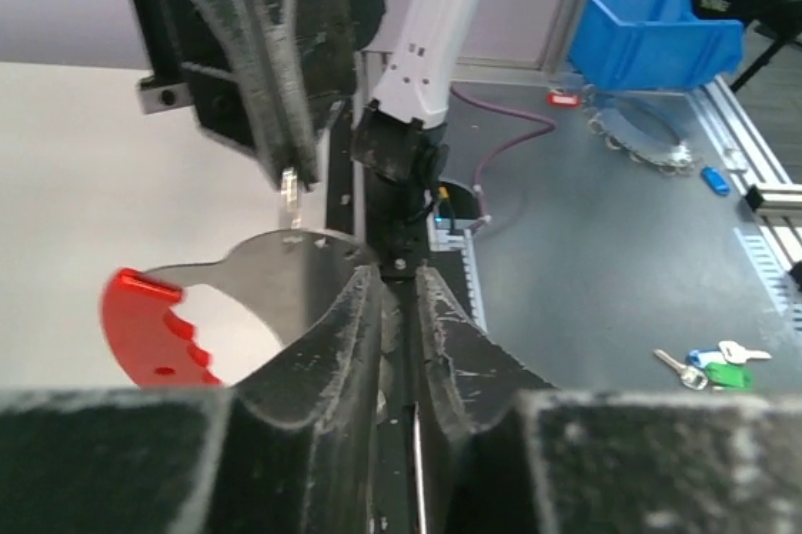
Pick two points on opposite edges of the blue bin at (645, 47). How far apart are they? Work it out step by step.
True size ≈ 24.0 cm
Edge pixels: (577, 34), (742, 34)
Apparent size = 742 − 577 = 165 px
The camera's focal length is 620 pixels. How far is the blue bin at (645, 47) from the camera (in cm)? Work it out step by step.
Distance from the camera = focal length × true size / apparent size = 620 × 24.0 / 165 = 90.2 cm
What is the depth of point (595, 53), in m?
0.892
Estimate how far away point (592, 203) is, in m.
0.753
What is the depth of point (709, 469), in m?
0.031
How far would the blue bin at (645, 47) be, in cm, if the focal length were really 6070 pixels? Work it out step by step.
Distance from the camera = focal length × true size / apparent size = 6070 × 24.0 / 165 = 882.9 cm
